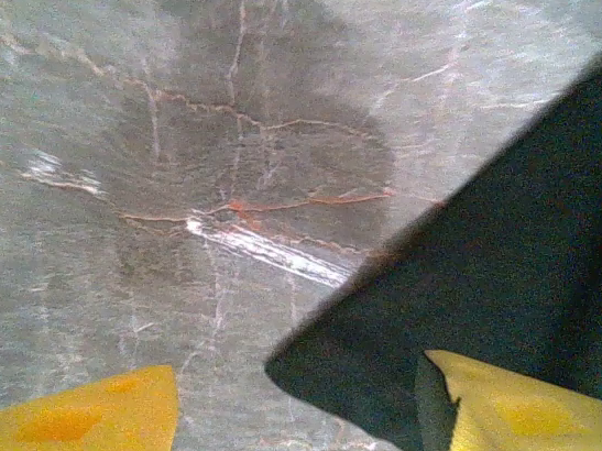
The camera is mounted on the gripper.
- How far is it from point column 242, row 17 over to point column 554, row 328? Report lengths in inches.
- It's about 4.9 inches.
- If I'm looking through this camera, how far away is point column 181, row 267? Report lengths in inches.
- Its depth is about 4.2 inches.
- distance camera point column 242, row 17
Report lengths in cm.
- Its depth is about 8.4 centimeters.
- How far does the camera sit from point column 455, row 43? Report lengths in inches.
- Estimated at 3.6 inches.
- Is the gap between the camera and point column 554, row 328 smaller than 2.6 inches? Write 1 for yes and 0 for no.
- 0
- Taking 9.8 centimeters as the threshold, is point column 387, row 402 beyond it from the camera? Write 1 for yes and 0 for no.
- 1
